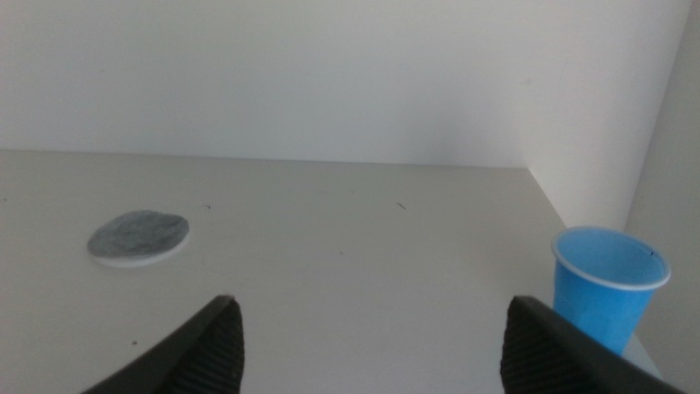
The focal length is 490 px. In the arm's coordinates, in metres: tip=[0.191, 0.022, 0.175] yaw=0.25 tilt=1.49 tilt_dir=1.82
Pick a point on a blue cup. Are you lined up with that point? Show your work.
Blue cup: at (606, 287)
Spot straight below the gripper: below the picture
Offset right in the picture ≈ 0.153 m
Offset up in the picture ≈ 0.162 m
Picture right, in the arm's axes = (cos(yaw), sin(yaw)) = (cos(0.25), sin(0.25)) = (0.969, 0.247)
Picture up, in the arm's axes = (-sin(yaw), cos(yaw)) = (-0.247, 0.969)
Move = offset right × picture right + offset up × picture up = 0.153 × (0.969, 0.247) + 0.162 × (-0.247, 0.969) = (0.108, 0.195) m
New position = tip + move = (0.191, 0.022) + (0.108, 0.195) = (0.299, 0.217) m
Distance to move = √(0.108² + 0.195²) = 0.223 m
Lined up (within 0.02 m)? 0.223 ≥ 0.02, so no
